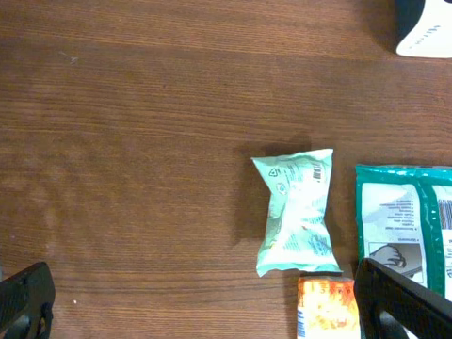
> how much distance between gripper fingers and the packet located at column 296, row 174
22 centimetres
> How deep is the barcode strip located at column 451, row 206 relative to the fingertips, in the gripper's pointing direction?
20 centimetres
> Is the barcode strip located at column 451, row 206 further left than the gripper is? Yes or no?
No
